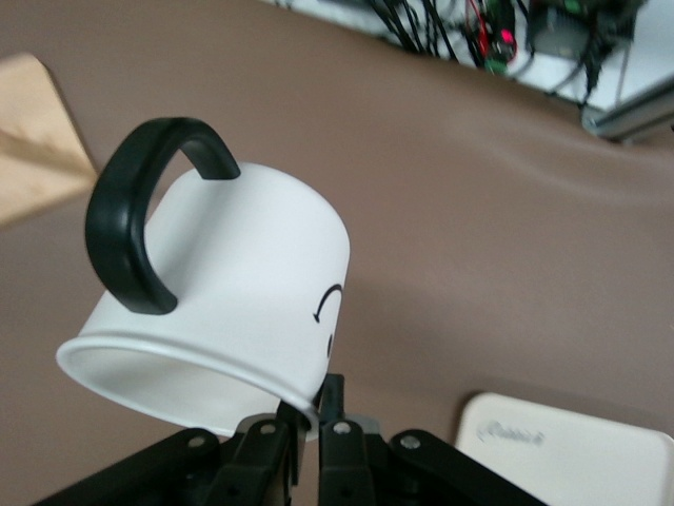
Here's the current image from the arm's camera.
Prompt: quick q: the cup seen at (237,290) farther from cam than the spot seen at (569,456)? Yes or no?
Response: no

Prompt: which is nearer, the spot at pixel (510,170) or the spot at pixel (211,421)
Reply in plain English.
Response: The spot at pixel (211,421) is closer.

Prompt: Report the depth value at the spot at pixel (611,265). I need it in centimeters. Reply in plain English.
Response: 54.7 cm.

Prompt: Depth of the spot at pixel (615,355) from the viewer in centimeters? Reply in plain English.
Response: It's roughly 54.1 cm from the lens.

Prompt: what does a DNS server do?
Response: It translates domain names into IP addresses so computers can find each other on a network.

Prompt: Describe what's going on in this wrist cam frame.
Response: A black gripper is at the bottom of the frame, with its fingers at the rim of a tilted white mug that has a black handle. The background is a plain brown surface with a pale wooden piece on the left and a white rounded object at the lower right. Cables and some electronics are visible along the top edge.

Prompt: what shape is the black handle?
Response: It's a rounded C-shaped loop.

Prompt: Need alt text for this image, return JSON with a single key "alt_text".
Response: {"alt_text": "White mug with a black handle tilted at the fingers of a black robot gripper, above a brown surface"}

